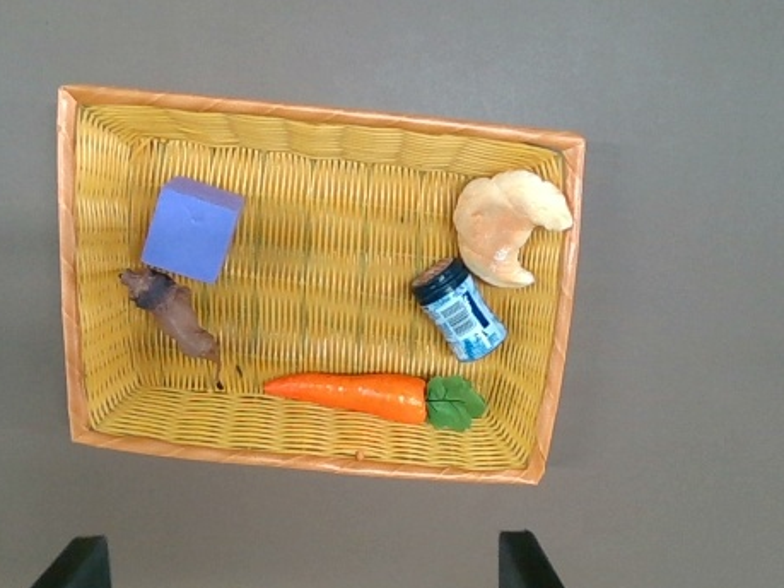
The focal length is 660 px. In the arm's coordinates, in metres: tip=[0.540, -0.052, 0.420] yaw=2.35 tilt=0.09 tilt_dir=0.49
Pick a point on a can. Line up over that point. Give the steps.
Can: at (446, 291)
Spot straight below the gripper: (345, 273)
Gap right in the image ≈ 0.081 m
Gap up in the image ≈ -0.008 m
Image right, in the arm's axes = (cos(yaw), sin(yaw)) = (cos(2.35), sin(2.35)) = (-0.703, 0.711)
Image up, in the arm's axes = (-sin(yaw), cos(yaw)) = (-0.711, -0.703)
Move = gap right × image right + gap up × image up = 0.081 × (-0.703, 0.711) + (-0.008) × (-0.711, -0.703) = (-0.051, 0.063) m
New position = tip + move = (0.540, -0.052) + (-0.051, 0.063) = (0.489, 0.011) m
Length of the move = √((-0.051)² + 0.063²) = 0.081 m
Lined up already (within 0.02 m)? 0.081 ≥ 0.02, so no
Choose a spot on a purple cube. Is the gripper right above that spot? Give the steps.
Purple cube: at (197, 214)
Spot straight below the gripper: (345, 273)
Gap right in the image ≈ -0.109 m
Gap up in the image ≈ 0.057 m
Image right, in the arm's axes = (cos(yaw), sin(yaw)) = (cos(2.35), sin(2.35)) = (-0.703, 0.711)
Image up, in the arm's axes = (-sin(yaw), cos(yaw)) = (-0.711, -0.703)
Move = gap right × image right + gap up × image up = -0.109 × (-0.703, 0.711) + 0.057 × (-0.711, -0.703) = (0.036, -0.118) m
New position = tip + move = (0.540, -0.052) + (0.036, -0.118) = (0.576, -0.170) m
Length of the move = √(0.036² + (-0.118)²) = 0.123 m
Lined up (within 0.02 m)? 0.123 ≥ 0.02, so no
